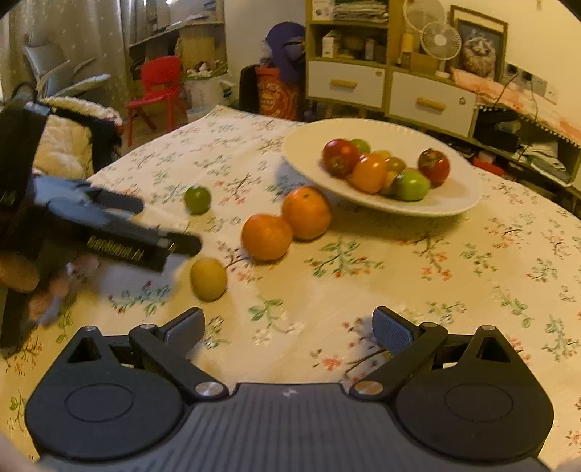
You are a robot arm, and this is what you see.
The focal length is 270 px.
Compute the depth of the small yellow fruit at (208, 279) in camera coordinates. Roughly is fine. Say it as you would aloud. one hundred seventy-one millimetres
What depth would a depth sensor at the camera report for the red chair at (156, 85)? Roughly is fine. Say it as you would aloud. one thousand three hundred forty millimetres
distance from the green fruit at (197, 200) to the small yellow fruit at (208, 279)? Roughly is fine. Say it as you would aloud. one hundred two millimetres
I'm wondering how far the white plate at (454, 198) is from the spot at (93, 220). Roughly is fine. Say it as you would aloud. two hundred eighty-four millimetres
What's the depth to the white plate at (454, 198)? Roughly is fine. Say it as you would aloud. two hundred seventeen millimetres
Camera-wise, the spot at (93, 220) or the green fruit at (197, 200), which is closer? the spot at (93, 220)
